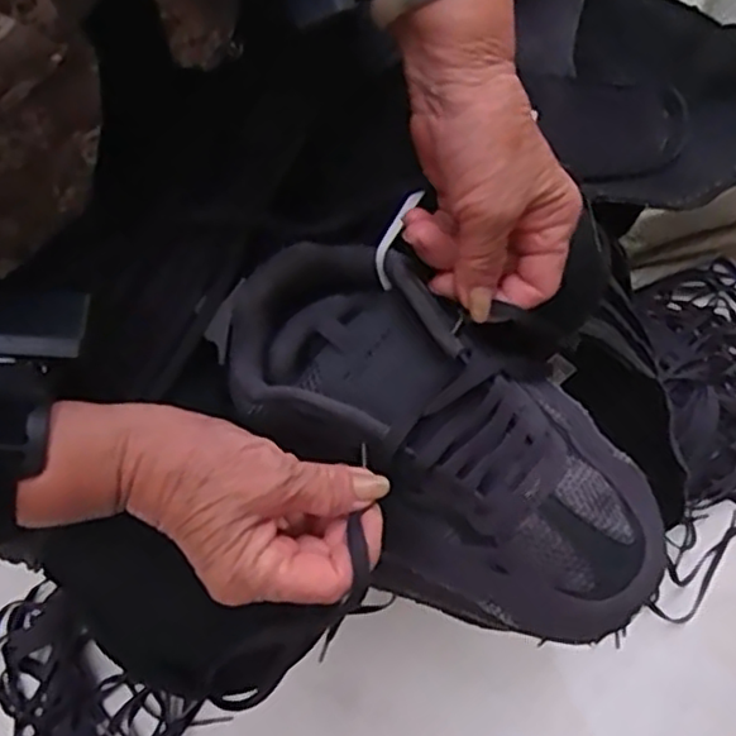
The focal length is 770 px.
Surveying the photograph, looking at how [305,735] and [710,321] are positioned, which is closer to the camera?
[305,735]

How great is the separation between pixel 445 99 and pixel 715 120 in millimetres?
257

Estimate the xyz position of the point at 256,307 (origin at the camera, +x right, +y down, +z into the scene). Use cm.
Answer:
(-5.9, -3.2, 40.6)

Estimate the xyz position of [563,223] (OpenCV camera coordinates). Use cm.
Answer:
(8.8, -6.5, 34.7)

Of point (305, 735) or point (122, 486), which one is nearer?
point (122, 486)

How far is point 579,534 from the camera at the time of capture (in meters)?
0.362

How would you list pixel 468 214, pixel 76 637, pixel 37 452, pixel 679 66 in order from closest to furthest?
pixel 37 452
pixel 468 214
pixel 679 66
pixel 76 637

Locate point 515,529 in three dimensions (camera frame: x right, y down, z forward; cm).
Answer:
(7.0, 7.7, 36.9)

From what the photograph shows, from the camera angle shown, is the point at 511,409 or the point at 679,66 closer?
the point at 511,409

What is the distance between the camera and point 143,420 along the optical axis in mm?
312

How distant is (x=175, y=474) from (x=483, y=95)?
0.201 metres

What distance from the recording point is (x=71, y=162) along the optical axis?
1.150 ft

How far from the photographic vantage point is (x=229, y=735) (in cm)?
72.1

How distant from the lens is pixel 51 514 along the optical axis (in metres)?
0.300

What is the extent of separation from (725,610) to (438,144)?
637 millimetres

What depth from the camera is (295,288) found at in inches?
16.24

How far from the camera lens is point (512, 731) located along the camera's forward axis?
74.7 centimetres

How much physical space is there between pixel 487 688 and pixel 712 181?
52.0 cm

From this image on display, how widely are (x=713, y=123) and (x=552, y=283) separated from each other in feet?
0.727

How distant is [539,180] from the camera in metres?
0.335

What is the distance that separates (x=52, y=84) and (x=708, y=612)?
2.449 feet

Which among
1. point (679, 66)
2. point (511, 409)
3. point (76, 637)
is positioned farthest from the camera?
point (76, 637)

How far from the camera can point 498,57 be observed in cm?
32.7
